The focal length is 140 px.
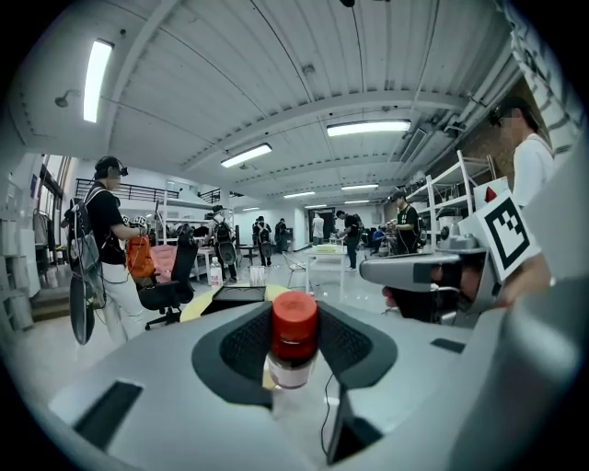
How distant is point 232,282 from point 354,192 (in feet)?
16.04

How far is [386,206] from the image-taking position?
4.66 meters

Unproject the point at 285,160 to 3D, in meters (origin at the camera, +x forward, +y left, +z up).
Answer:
(3.306, 0.211, 1.925)

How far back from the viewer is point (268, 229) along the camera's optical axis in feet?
13.60

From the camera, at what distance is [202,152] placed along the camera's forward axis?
8.054 feet

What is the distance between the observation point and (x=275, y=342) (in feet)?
0.29

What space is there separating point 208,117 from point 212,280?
95.55 inches

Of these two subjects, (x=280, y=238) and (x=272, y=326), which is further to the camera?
(x=280, y=238)

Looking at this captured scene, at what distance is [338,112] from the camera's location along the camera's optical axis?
1.67 metres

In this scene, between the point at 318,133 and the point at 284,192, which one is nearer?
the point at 318,133

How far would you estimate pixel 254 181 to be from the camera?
4.28 m

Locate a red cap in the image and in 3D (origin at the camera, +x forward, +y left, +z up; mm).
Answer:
[294,340], at (84, -1, -74)

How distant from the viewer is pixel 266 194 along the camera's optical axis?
5124 millimetres

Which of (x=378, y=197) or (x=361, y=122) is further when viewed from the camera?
(x=378, y=197)

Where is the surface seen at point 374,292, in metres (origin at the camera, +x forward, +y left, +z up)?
(2.107, -1.386, -1.001)

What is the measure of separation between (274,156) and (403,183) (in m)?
4.41

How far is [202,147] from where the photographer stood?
7.606 feet

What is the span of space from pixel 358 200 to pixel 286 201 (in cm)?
268.2
